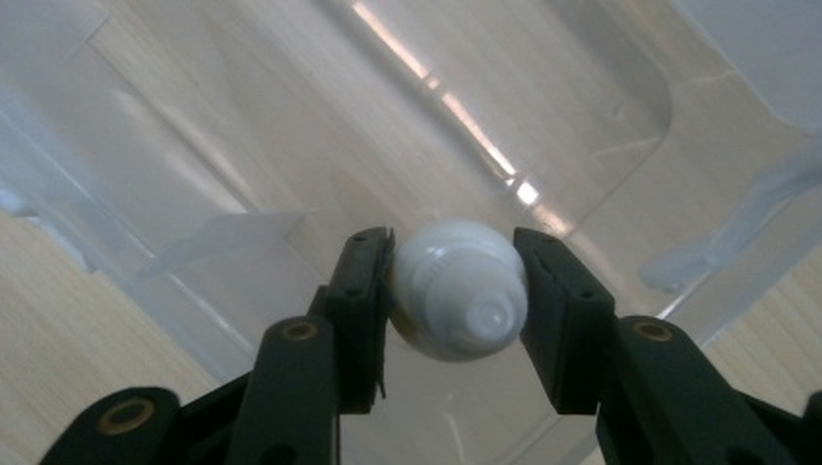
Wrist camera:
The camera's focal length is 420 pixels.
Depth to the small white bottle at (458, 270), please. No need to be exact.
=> 8 cm
